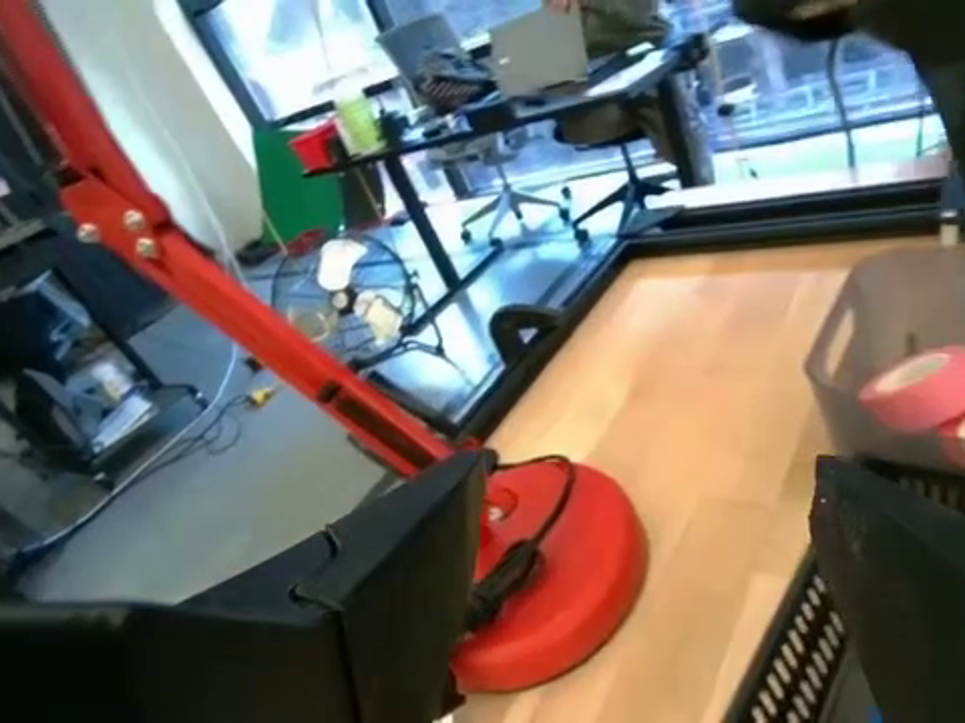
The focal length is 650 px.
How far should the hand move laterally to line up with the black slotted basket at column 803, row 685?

right by 0.075 m

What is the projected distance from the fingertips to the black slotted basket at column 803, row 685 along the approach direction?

0.099 m

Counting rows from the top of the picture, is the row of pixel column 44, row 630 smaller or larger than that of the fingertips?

larger

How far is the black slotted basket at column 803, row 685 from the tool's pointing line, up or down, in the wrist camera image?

down by 0.148 m

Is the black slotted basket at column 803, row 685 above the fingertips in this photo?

no

